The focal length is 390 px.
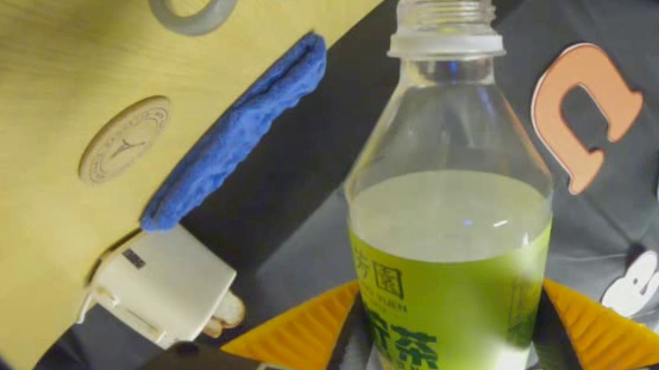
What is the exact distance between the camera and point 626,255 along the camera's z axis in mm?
802

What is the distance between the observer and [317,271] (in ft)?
2.281

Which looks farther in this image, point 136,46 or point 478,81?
point 136,46

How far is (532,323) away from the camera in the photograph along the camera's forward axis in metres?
0.109

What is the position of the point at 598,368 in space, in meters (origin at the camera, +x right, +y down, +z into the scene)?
(0.059, 0.058, 0.068)

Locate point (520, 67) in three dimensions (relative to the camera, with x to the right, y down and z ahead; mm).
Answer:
(377, -266, 657)

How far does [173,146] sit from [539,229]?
0.429 meters

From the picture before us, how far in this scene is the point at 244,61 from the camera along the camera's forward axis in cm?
39.4

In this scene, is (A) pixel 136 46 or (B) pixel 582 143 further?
(B) pixel 582 143

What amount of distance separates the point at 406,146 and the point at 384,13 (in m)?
0.636

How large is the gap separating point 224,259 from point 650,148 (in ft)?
3.497

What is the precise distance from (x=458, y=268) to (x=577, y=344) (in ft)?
0.145

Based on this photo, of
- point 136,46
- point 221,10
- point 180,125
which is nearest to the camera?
point 221,10

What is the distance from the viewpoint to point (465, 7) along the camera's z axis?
0.274 ft

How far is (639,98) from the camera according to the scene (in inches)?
27.33

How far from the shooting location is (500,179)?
8.8 cm

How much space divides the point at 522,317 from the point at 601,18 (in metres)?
0.910

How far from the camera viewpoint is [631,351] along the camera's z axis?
0.226ft

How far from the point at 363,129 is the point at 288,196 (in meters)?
0.188

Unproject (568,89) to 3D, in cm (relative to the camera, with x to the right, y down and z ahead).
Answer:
(50.8, -22.5, 67.6)

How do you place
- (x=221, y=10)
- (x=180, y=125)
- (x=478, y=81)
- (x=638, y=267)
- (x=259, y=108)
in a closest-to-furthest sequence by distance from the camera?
(x=478, y=81) → (x=221, y=10) → (x=180, y=125) → (x=259, y=108) → (x=638, y=267)

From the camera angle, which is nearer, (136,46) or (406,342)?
(406,342)

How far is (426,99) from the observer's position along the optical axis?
0.311 ft
